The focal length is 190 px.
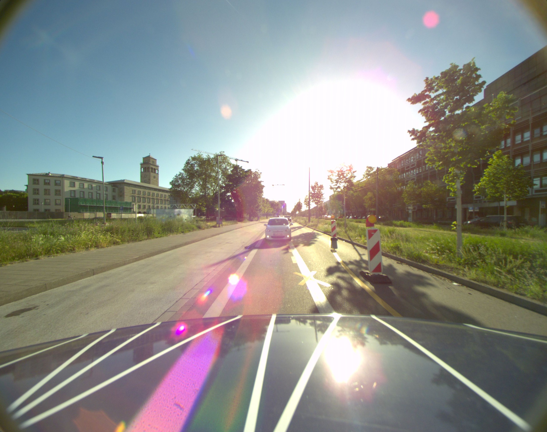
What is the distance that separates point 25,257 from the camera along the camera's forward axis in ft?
19.3

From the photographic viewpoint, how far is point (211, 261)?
7.32 meters

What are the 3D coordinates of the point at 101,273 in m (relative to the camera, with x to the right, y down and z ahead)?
(-4.63, 1.48, 5.13)

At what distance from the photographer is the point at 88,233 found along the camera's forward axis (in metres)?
8.39

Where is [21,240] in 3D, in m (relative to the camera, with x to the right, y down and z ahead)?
(-8.41, 0.73, 6.38)

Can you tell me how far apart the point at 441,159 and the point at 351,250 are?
15.6 feet

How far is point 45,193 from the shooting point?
259 ft

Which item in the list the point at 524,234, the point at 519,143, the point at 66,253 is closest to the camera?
the point at 66,253

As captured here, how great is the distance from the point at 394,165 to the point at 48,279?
79.6 m

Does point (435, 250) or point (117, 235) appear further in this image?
point (117, 235)

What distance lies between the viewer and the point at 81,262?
613cm

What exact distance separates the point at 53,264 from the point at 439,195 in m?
48.8

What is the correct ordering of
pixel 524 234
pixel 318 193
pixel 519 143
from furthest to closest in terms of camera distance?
pixel 519 143, pixel 318 193, pixel 524 234

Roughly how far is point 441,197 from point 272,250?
42.9 m

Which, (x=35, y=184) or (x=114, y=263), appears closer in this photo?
(x=114, y=263)

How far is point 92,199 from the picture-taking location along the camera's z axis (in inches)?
3036

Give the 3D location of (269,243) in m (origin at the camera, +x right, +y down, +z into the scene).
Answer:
(-0.34, 1.57, 11.91)

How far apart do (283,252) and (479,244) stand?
6788 mm

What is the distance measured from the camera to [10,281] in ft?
14.3

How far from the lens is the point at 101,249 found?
310 inches

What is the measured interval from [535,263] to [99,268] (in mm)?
11520

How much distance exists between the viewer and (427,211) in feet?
163

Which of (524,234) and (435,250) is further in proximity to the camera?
(524,234)
